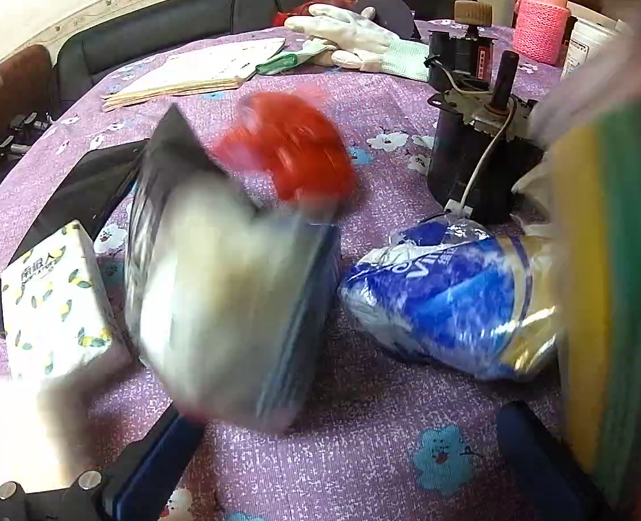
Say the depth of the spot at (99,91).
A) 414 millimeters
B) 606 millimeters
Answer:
A) 414 millimeters
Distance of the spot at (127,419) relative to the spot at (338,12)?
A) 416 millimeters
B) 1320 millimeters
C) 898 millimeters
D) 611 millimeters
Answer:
A) 416 millimeters
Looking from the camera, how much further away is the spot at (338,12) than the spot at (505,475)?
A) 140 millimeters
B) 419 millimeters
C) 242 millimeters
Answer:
C) 242 millimeters
